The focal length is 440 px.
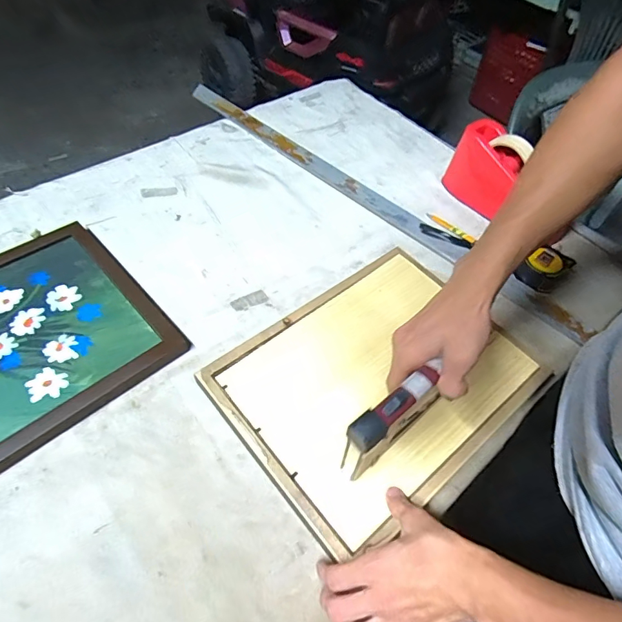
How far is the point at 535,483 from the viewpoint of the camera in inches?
16.88

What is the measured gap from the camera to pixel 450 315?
369mm

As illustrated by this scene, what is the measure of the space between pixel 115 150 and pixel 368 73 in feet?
3.83

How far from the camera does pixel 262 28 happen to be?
1.89m

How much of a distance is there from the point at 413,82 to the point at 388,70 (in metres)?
0.10

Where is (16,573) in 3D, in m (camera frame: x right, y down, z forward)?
(-0.258, 0.229, 0.387)

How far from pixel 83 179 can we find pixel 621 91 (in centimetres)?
68.2

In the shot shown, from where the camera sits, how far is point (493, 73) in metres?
2.12

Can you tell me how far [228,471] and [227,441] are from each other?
0.03 m

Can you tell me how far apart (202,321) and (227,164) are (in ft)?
1.04

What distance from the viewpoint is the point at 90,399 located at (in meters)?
0.47

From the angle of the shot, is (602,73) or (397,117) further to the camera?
(397,117)

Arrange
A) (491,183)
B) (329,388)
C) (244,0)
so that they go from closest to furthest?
(329,388) < (491,183) < (244,0)

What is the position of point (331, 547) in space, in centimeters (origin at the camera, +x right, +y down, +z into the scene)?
(1.9, 21.3, 39.9)

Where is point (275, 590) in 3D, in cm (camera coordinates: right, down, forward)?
(-3.2, 24.9, 39.5)

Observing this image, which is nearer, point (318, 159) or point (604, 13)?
point (318, 159)

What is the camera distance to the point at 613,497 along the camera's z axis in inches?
12.39

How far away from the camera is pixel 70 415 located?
0.46 metres

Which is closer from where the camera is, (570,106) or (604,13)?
(570,106)

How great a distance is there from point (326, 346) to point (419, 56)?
1.48 m

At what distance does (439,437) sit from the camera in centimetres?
47.1

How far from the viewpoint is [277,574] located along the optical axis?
0.40 metres

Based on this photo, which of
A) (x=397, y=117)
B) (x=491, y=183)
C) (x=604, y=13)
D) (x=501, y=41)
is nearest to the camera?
(x=491, y=183)
